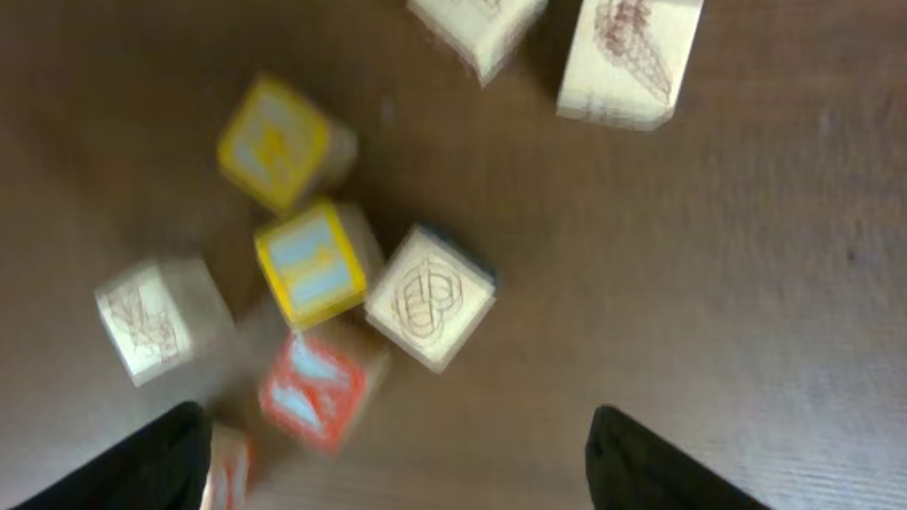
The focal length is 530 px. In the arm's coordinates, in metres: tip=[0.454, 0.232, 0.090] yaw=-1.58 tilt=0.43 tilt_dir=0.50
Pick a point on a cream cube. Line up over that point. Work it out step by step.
Cream cube: pixel (643, 12)
Where the gripper would land: (445, 339)
Offset right in the image ≈ 0.053 m
Offset up in the image ≈ 0.095 m
Image right, in the arm's axes = (cos(yaw), sin(yaw)) = (cos(-1.58), sin(-1.58)) = (-0.009, -1.000)
Image up, in the arm's axes = (-sin(yaw), cos(yaw)) = (1.000, -0.009)
Move = offset right × image right + offset up × image up = 0.053 × (-0.009, -1.000) + 0.095 × (1.000, -0.009) = (0.095, -0.054) m
Target = tip + move = (0.454, 0.232) + (0.095, -0.054) = (0.549, 0.178) m
Length of the move = √(0.095² + (-0.054)²) = 0.109 m
Already lined up (within 0.02 m)? 0.109 ≥ 0.02, so no
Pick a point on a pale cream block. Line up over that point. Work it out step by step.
Pale cream block: pixel (430, 297)
Where the gripper would land: (445, 339)
Offset right in the image ≈ -0.005 m
Offset up in the image ≈ 0.013 m
Image right, in the arm's axes = (cos(yaw), sin(yaw)) = (cos(-1.58), sin(-1.58)) = (-0.009, -1.000)
Image up, in the arm's axes = (-sin(yaw), cos(yaw)) = (1.000, -0.009)
Move = offset right × image right + offset up × image up = -0.005 × (-0.009, -1.000) + 0.013 × (1.000, -0.009) = (0.013, 0.005) m
Target = tip + move = (0.454, 0.232) + (0.013, 0.005) = (0.467, 0.237) m
Length of the move = √(0.013² + 0.005²) = 0.014 m
Already lined up (within 0.02 m)? 0.014 < 0.02, so yes
